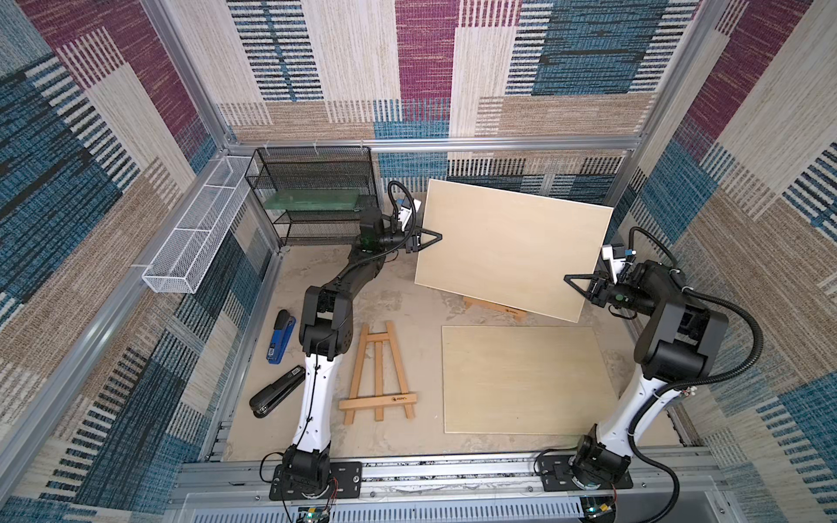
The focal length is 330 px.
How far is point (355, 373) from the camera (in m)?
0.893
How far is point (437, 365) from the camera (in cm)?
92.5
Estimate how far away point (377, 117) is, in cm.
90.9
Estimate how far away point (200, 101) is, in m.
0.833
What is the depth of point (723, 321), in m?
0.526
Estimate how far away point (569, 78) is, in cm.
84.0
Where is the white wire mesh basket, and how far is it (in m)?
(183, 255), 0.732 m
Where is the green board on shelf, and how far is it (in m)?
(283, 198), 1.003 m
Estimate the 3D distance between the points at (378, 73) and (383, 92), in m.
0.047
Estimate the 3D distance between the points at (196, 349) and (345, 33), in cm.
83.6
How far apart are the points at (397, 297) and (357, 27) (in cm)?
71.3
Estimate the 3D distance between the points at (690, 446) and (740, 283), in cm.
44.4
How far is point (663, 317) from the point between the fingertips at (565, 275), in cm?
30.1
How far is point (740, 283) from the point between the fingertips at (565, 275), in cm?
33.7
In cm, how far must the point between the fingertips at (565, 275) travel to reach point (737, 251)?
33.7
